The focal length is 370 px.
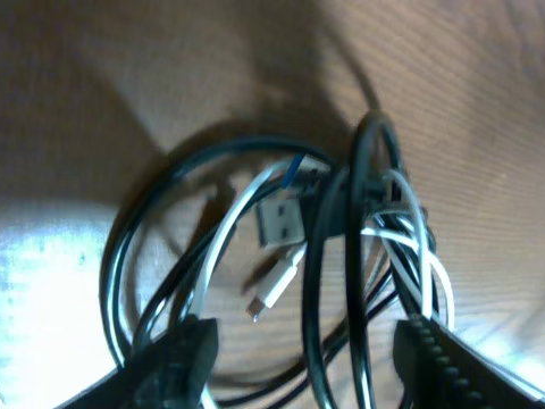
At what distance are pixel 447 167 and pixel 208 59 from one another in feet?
0.450

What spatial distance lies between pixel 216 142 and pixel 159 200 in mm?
24

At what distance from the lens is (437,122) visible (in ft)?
0.535

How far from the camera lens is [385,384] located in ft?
0.842

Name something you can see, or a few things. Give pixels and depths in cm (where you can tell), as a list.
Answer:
- white cable (219, 245)
- USB plug (279, 219): 13.1 cm

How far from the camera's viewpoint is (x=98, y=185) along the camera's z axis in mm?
102

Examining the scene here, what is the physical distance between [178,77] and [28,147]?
3.9cm

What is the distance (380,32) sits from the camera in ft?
0.413

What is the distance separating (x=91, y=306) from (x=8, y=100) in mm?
62

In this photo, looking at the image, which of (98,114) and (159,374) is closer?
(159,374)

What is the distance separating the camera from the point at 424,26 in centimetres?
13.4

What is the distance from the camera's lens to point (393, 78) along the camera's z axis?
13.8 cm

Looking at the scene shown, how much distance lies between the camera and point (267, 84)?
114 mm

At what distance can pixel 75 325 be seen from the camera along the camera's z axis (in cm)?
11.6

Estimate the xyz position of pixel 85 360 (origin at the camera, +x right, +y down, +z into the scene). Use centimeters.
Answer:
(-6.0, 5.0, 12.4)

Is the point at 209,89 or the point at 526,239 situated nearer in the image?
the point at 209,89

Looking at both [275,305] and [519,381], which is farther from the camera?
[519,381]

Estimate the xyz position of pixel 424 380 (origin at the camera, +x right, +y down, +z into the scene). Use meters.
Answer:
(0.033, 0.039, 0.078)
